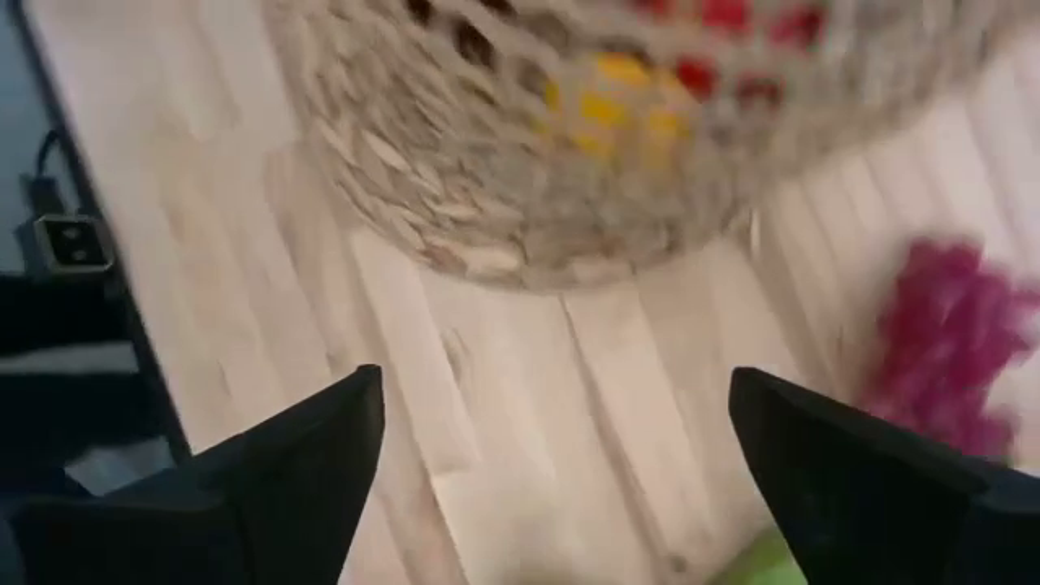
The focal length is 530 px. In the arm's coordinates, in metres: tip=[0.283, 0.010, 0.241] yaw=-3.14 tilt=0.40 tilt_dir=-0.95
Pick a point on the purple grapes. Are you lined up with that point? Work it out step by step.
Purple grapes: pixel (959, 348)
Spot straight below the gripper: (620, 308)
Gap right in the image ≈ 0.179 m
Gap up in the image ≈ -0.016 m
Image right, in the arm's axes = (cos(yaw), sin(yaw)) = (cos(-3.14), sin(-3.14)) = (-1.000, -0.002)
Image up, in the arm's axes = (-sin(yaw), cos(yaw)) = (0.002, -1.000)
Move = gap right × image right + gap up × image up = 0.179 × (-1.000, -0.002) + (-0.016) × (0.002, -1.000) = (-0.179, 0.016) m
Goal = tip + move = (0.283, 0.010) + (-0.179, 0.016) = (0.104, 0.026) m
Distance to move = √((-0.179)² + 0.016²) = 0.180 m
Lined up (within 0.02 m)? 0.180 ≥ 0.02, so no
